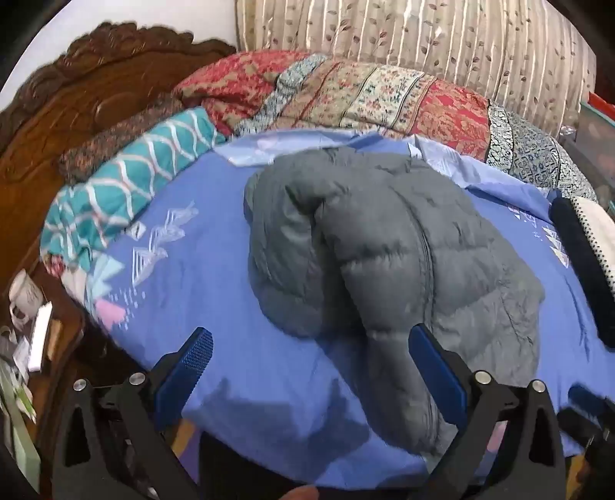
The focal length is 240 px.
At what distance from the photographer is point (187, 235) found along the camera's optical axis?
0.381 m

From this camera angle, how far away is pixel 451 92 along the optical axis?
54.6 cm

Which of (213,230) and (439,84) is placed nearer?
(213,230)

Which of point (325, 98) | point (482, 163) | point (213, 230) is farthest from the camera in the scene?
point (325, 98)

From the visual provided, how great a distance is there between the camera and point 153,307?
0.934 ft

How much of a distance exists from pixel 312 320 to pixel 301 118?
60.2 cm

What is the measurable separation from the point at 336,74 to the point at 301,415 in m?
0.839

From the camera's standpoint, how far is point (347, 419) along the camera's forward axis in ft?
0.637

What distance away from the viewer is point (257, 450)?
0.580 ft

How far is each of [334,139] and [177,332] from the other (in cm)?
55.6

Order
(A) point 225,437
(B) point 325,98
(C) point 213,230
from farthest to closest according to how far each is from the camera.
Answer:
(B) point 325,98
(C) point 213,230
(A) point 225,437

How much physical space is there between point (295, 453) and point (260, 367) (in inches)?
4.01

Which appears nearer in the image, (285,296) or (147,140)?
(285,296)

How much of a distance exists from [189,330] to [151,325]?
0.069 meters

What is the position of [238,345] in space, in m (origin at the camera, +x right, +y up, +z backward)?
(-0.080, -0.095, -0.250)

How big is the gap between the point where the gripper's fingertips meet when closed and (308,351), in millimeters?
130

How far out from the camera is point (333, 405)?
0.204 meters

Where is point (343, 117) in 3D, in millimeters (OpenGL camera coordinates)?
(98, 401, -571)

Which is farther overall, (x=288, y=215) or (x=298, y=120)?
(x=298, y=120)

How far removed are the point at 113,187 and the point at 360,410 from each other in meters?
0.556

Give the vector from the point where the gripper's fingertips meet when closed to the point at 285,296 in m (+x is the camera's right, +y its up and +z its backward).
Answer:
(-0.025, -0.004, -0.127)

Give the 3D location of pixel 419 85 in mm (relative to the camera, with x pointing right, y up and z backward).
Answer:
(361, 568, -544)

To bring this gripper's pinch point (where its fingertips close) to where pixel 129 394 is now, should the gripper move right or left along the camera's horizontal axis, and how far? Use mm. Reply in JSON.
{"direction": "left", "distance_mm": 58}

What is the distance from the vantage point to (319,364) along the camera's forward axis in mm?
235

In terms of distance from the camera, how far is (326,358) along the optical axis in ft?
0.784

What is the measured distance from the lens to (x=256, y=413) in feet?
0.659

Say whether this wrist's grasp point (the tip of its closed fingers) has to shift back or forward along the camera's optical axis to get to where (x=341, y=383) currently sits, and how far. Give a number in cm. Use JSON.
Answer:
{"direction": "forward", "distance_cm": 8.9}
